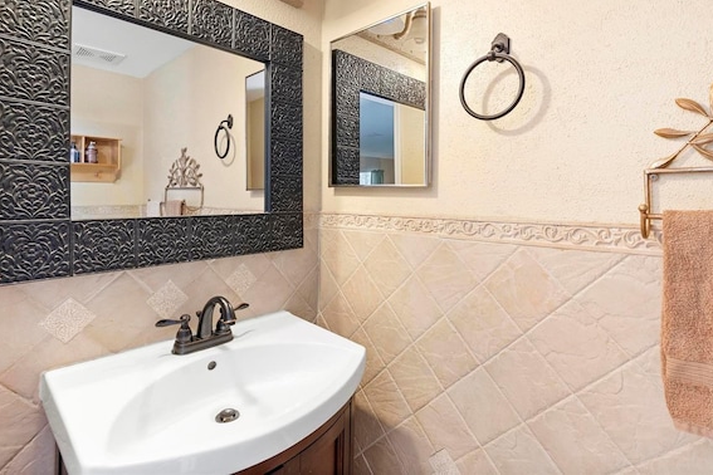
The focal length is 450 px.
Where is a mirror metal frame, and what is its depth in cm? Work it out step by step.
Position in the image: (381, 87)
Edges: (345, 186), (404, 10)
Apparent size = sqrt((404 - 345)**2 + (186 - 10)**2) = 186 px
True size ~ 50.0 cm
Depth = focal length * true size / apparent size = 450 * 50.0 / 186 = 121.0 cm
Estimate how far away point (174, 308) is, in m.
0.982
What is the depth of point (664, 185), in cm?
76.3
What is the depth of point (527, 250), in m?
0.892
